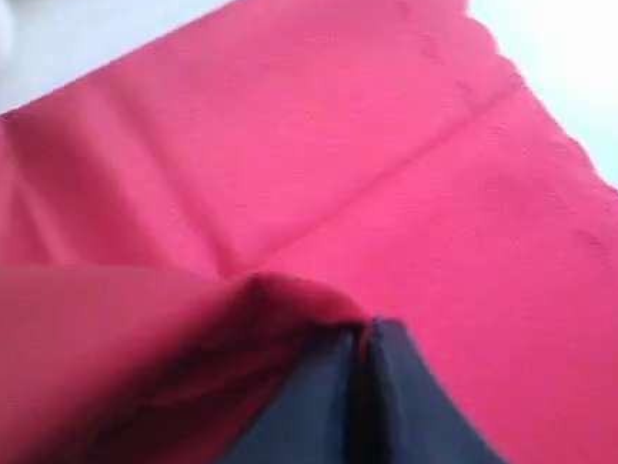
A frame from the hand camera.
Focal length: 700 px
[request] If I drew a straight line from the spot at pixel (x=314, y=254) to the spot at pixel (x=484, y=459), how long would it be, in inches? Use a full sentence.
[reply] A string stretched from the spot at pixel (x=314, y=254) to the spot at pixel (x=484, y=459) would measure 11.3 inches.
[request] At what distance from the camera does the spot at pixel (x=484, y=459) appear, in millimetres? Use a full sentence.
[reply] Seen from the camera, the spot at pixel (x=484, y=459) lies at a depth of 77 millimetres.
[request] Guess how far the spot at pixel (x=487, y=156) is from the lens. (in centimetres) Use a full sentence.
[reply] Seen from the camera, the spot at pixel (x=487, y=156) lies at a depth of 38.8 centimetres.
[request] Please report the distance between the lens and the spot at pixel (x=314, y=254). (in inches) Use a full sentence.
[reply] The range from the camera to the spot at pixel (x=314, y=254) is 14.3 inches.
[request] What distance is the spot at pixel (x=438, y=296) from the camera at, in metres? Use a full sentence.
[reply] Along the camera's viewing axis, the spot at pixel (x=438, y=296) is 0.362 metres out.
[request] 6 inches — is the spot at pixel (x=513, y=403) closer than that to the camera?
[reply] Nope.
